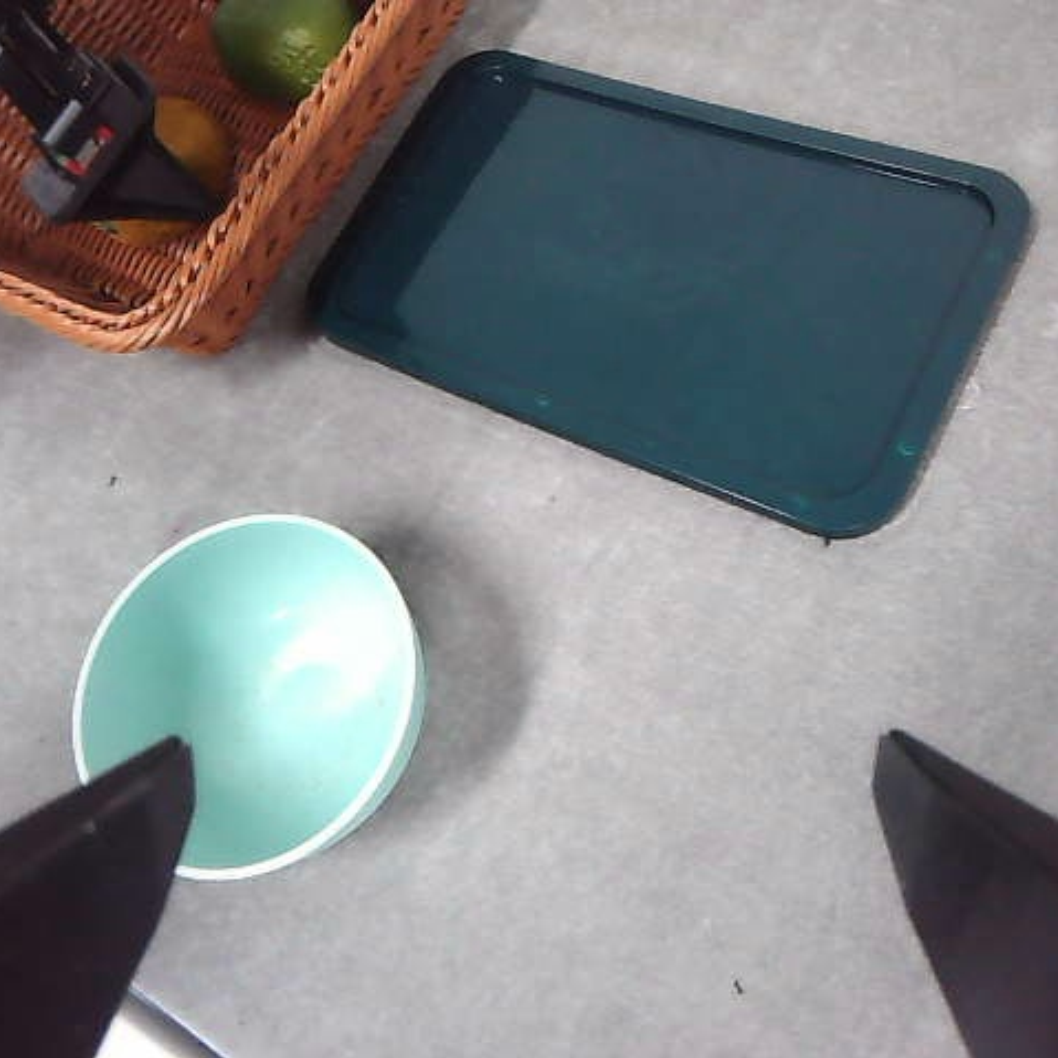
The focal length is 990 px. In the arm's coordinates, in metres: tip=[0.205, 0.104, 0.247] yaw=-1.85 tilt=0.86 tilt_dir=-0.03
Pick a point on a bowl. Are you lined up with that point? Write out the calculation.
Bowl: pixel (263, 641)
Going straight down, the gripper lands at: (719, 921)
Error right in the image ≈ -0.169 m
Error up in the image ≈ 0.102 m
Image right, in the arm's axes = (cos(yaw), sin(yaw)) = (cos(-1.85), sin(-1.85)) = (-0.276, -0.961)
Image up, in the arm's axes = (-sin(yaw), cos(yaw)) = (0.961, -0.276)
Move = error right · image right + error up · image up = -0.169 · (-0.276, -0.961) + 0.102 · (0.961, -0.276) = (0.145, 0.134) m
Goal = tip + move = (0.205, 0.104) + (0.145, 0.134) = (0.350, 0.238) m
Length of the move = √(0.145² + 0.134²) = 0.197 m
Lined up (within 0.02 m)? 0.197 ≥ 0.02, so no
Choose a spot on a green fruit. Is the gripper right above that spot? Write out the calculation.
Green fruit: pixel (279, 45)
Going straight down, the gripper lands at: (719, 921)
Error right in the image ≈ -0.156 m
Error up in the image ≈ 0.349 m
Image right, in the arm's axes = (cos(yaw), sin(yaw)) = (cos(-1.85), sin(-1.85)) = (-0.276, -0.961)
Image up, in the arm's axes = (-sin(yaw), cos(yaw)) = (0.961, -0.276)
Move = error right · image right + error up · image up = -0.156 · (-0.276, -0.961) + 0.349 · (0.961, -0.276) = (0.378, 0.054) m
Goal = tip + move = (0.205, 0.104) + (0.378, 0.054) = (0.583, 0.158) m
Length of the move = √(0.378² + 0.054²) = 0.382 m
Lined up (within 0.02 m)? 0.382 ≥ 0.02, so no
